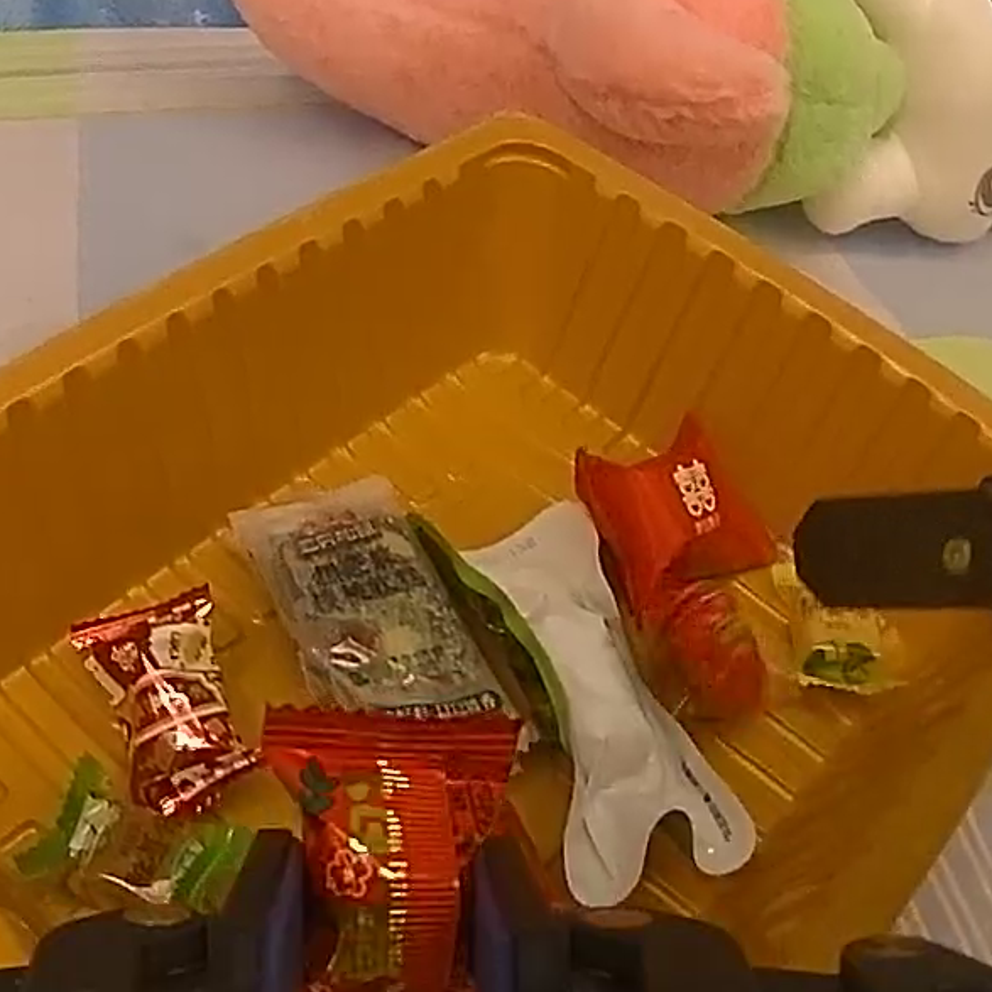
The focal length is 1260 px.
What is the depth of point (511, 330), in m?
0.38
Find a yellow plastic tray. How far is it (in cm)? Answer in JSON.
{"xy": [497, 305], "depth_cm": 37.7}
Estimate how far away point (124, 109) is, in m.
0.50
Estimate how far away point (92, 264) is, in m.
0.42
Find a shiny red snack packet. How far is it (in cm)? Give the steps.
Pixel: (151, 654)
Opposite edges: (137, 608), (200, 808)
Apparent size = √((200 - 137)² + (808 - 608)²) = 210 px
Actual size ≈ 4.7 cm
Depth = focal length · actual size / apparent size = 1260 · 4.7 / 210 = 28.2 cm
